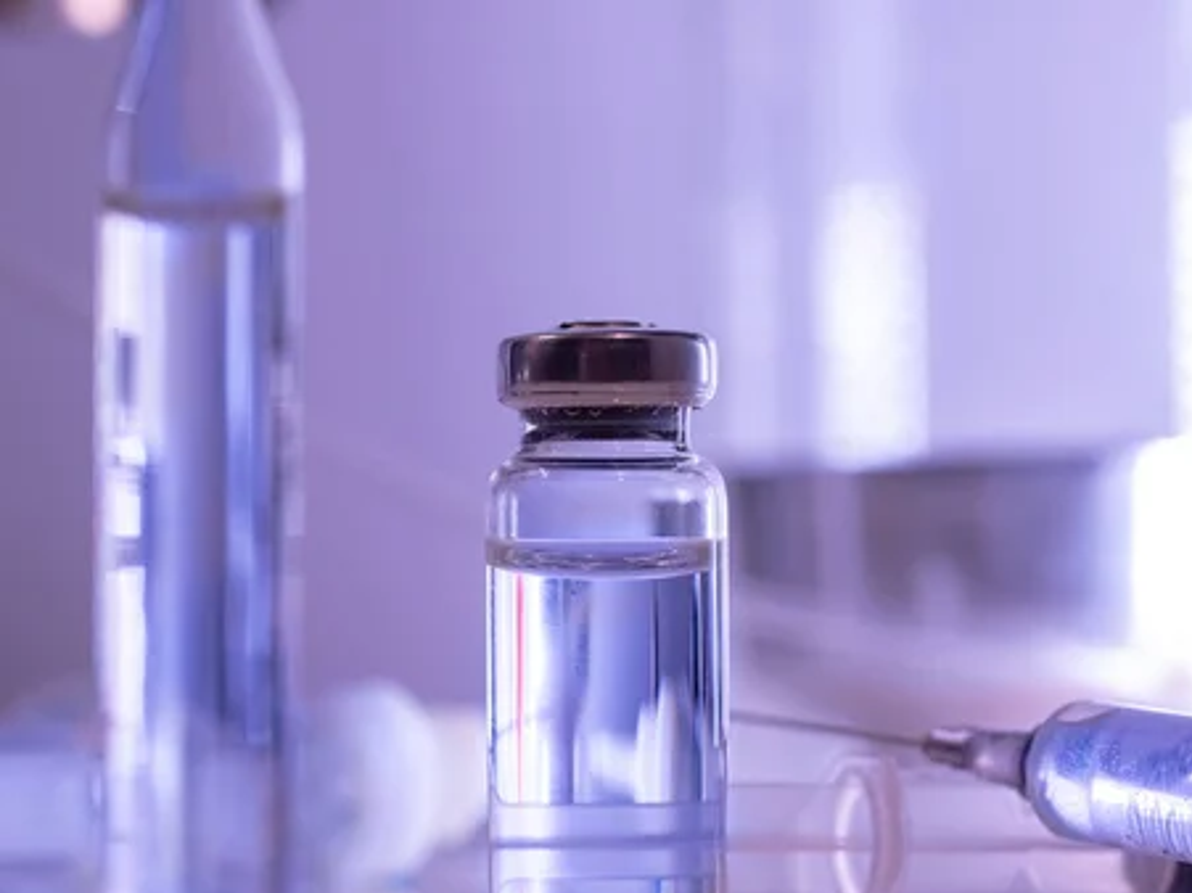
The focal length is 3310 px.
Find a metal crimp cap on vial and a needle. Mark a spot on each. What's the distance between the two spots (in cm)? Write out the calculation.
Metal crimp cap on vial: at (606, 368), depth ≈ 27.5 cm
Needle: at (825, 727), depth ≈ 34.1 cm
Difference in the image plane ≈ 3.9 cm
Depth difference = 34.1 - 27.5 = 6.6 cm
Total distance = sqrt(difference in the image plane^2 + depth difference^2) = sqrt(3.9^2 + 6.6^2) = 7.7 cm
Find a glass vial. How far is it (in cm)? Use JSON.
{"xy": [609, 645], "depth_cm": 28.5}
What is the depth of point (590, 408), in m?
0.28
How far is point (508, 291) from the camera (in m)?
0.49
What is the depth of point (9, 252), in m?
0.47
